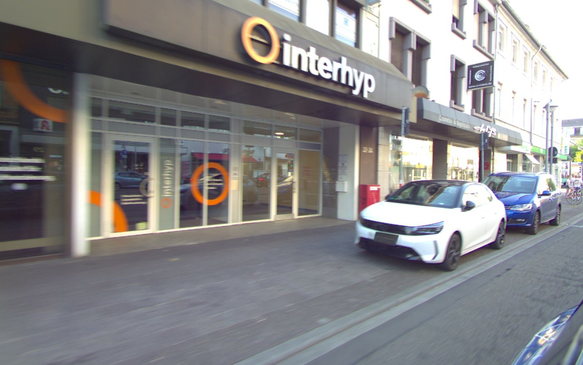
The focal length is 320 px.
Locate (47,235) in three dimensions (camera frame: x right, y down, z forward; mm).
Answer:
(-4239, 891, 5540)

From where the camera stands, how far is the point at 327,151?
11270 millimetres

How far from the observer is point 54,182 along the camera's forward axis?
5.59 metres

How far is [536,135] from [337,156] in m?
22.4

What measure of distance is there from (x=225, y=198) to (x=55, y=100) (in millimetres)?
4663

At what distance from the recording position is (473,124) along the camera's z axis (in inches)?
491

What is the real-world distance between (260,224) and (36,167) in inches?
200

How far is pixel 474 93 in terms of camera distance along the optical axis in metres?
16.3

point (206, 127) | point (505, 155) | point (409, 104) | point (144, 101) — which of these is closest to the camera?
point (144, 101)

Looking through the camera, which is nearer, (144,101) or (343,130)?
(144,101)

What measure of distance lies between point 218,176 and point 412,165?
28.3 feet

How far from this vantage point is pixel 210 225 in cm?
853

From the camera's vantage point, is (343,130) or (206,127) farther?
(343,130)

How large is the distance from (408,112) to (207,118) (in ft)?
17.1

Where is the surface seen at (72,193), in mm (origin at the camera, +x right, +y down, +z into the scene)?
(-3587, 175, 5229)

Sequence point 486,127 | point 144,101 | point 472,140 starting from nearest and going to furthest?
point 144,101
point 486,127
point 472,140

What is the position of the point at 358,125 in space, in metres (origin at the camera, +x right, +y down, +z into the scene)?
(2.14, -1.77, 10.30)

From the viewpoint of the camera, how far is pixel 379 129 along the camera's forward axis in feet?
35.7

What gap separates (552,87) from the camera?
28.0 meters

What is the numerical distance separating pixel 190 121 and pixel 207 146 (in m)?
1.66

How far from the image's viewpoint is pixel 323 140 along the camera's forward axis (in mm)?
11283

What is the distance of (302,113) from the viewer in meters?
8.75
